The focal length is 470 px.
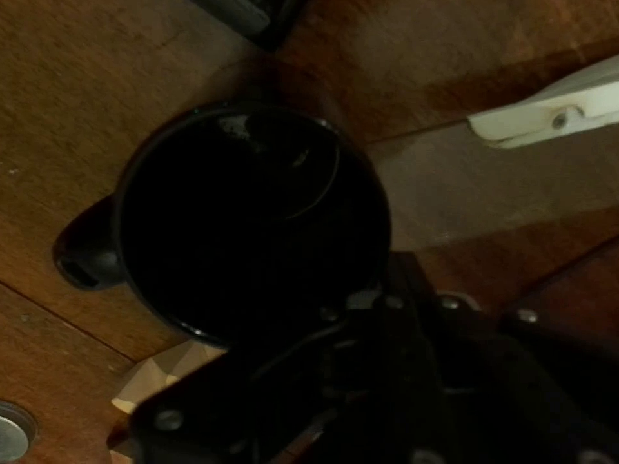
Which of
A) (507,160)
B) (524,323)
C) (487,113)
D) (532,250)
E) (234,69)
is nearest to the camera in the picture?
(524,323)

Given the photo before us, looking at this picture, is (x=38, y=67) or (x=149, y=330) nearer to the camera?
(x=38, y=67)

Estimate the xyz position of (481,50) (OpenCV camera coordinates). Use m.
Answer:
(0.076, -0.080, 0.210)

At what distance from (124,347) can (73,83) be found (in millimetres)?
148

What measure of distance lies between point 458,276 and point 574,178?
0.251 ft

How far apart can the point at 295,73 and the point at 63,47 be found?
99 mm

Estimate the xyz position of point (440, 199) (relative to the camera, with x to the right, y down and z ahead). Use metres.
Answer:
(0.067, -0.017, 0.242)

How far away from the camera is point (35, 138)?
218mm

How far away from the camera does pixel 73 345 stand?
272mm

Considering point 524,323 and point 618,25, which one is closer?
point 524,323

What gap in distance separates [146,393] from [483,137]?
0.219 m

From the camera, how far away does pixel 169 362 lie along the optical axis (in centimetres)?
26.6

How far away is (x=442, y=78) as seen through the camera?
215 millimetres

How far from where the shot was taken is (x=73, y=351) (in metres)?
0.274

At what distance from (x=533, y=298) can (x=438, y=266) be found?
0.204 ft

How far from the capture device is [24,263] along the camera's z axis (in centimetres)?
24.6

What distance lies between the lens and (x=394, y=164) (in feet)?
0.763

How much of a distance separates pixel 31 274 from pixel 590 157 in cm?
29.3

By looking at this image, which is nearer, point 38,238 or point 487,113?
point 487,113

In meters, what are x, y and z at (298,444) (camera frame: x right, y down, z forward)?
(-0.003, 0.050, 0.111)

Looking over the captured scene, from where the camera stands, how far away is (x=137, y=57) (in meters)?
0.204

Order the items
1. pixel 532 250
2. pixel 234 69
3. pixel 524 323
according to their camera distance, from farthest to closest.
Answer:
1. pixel 532 250
2. pixel 234 69
3. pixel 524 323

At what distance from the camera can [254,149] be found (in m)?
0.219
